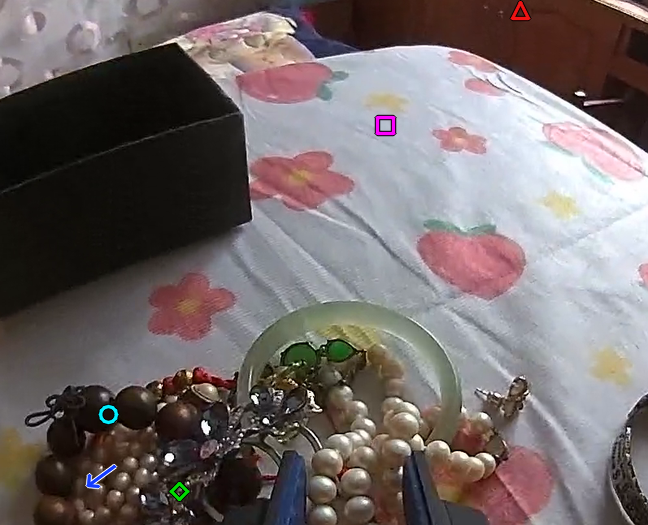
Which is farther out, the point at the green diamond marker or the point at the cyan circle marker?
The farther one is the point at the cyan circle marker.

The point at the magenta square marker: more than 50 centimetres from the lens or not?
No.

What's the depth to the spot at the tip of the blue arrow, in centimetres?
Somewhere near 12.9 centimetres.

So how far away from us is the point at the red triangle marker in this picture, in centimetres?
122.9 centimetres, roughly.

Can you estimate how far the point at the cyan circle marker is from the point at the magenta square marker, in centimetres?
Straight line: 23.7 centimetres.

